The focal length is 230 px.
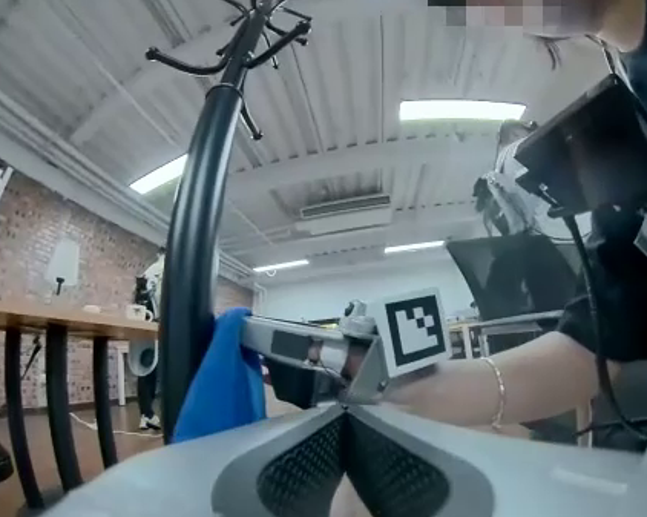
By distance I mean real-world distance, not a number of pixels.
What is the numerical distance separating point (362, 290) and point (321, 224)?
1.840m

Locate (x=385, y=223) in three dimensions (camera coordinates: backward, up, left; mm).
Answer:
(-4480, 710, -1214)

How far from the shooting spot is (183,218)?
0.210m

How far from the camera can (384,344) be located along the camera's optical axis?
0.532 ft

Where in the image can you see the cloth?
(218, 373)

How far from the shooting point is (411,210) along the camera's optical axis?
15.122 ft

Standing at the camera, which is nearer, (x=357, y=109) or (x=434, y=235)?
(x=357, y=109)

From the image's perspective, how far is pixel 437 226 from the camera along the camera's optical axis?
488.2 centimetres

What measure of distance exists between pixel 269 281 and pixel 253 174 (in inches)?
121.24

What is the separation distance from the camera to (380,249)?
5335 millimetres

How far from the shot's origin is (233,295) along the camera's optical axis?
5350 millimetres

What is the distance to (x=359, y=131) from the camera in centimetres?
275.4

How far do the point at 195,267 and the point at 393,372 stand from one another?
191mm

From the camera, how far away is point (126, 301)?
8.820ft

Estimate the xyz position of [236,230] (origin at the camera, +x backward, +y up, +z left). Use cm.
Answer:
(-451.9, 56.5, 171.2)

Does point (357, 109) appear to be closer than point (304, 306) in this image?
Yes

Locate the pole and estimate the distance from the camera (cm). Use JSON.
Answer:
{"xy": [198, 243], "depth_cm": 20.8}

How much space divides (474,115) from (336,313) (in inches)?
173.38
